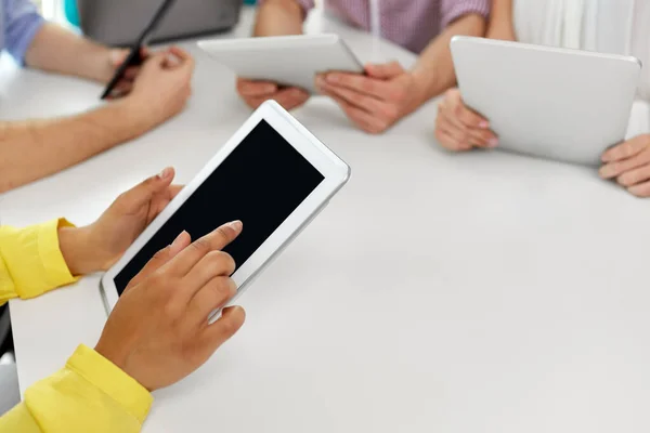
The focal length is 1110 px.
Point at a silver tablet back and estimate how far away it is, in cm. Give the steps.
Pixel: (548, 95)
Edge pixels: (457, 71), (628, 117)
Size in the image = √((628 - 457)² + (117 - 71)²) = 177 px
Physical size ≈ 19.7 cm
Depth = focal length · physical size / size in the image = 1110 · 19.7 / 177 = 123.5 cm
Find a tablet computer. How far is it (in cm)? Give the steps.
Pixel: (247, 194)
Edge pixels: (102, 289), (325, 146)
Size in the image = √((325 - 102)² + (289 - 146)²) = 265 px
Physical size ≈ 25.3 cm
Depth = focal length · physical size / size in the image = 1110 · 25.3 / 265 = 106.0 cm
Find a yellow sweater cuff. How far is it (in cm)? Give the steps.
Pixel: (112, 381)
Edge pixels: (74, 353), (148, 410)
Size in the image = √((148 - 74)² + (410 - 353)²) = 93 px
Physical size ≈ 8.2 cm
Depth = focal length · physical size / size in the image = 1110 · 8.2 / 93 = 97.9 cm
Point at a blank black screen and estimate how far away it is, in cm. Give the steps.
Pixel: (238, 196)
Edge pixels: (115, 280), (303, 157)
Size in the image = √((303 - 115)² + (280 - 157)²) = 225 px
Physical size ≈ 21.6 cm
Depth = focal length · physical size / size in the image = 1110 · 21.6 / 225 = 106.6 cm
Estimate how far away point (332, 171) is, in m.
0.993
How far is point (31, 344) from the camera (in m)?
1.048
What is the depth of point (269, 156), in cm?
106.3
